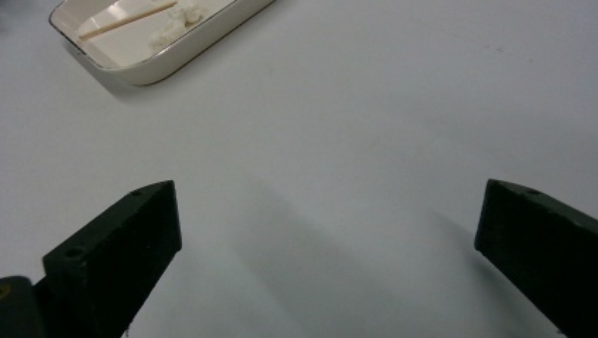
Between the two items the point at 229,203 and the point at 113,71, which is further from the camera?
the point at 113,71

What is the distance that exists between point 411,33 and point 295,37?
0.221 ft

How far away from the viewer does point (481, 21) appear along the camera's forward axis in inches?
6.48

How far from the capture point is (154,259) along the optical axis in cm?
7.7

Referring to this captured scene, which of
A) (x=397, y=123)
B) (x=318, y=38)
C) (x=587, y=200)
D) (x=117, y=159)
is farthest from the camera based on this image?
(x=318, y=38)

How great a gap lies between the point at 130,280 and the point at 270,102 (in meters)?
0.11

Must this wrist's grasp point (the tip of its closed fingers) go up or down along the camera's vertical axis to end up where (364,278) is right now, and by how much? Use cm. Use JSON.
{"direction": "down", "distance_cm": 3.0}

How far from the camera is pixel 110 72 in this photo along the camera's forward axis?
17.5 centimetres

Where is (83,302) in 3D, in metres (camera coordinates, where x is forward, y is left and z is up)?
(0.056, 0.039, -0.025)

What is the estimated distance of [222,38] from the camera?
20.4 cm

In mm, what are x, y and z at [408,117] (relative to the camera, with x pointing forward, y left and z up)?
(137, -49, 23)

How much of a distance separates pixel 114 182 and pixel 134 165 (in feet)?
0.04

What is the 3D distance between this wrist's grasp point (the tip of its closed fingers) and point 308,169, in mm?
21

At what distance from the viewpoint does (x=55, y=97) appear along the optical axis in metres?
0.20

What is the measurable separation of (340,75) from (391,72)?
0.03 metres

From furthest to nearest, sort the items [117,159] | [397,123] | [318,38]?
[318,38] > [117,159] > [397,123]

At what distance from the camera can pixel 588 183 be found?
0.348 ft

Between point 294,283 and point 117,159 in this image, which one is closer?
point 294,283

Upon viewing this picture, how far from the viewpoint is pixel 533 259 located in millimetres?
68

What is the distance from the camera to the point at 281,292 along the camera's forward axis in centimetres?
10.5

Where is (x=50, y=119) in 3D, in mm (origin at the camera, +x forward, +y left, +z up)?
(191, 156, 31)

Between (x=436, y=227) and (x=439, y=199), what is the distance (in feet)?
0.04

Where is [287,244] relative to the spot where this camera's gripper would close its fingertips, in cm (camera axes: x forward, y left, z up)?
(0.2, 1.3, -2.2)

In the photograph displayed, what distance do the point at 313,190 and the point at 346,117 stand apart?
0.04 metres

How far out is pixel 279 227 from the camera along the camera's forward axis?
119 mm

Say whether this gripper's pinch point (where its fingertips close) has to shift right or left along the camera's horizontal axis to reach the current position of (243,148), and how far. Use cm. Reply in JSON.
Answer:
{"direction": "left", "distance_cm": 3.5}

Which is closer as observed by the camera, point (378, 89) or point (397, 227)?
point (397, 227)
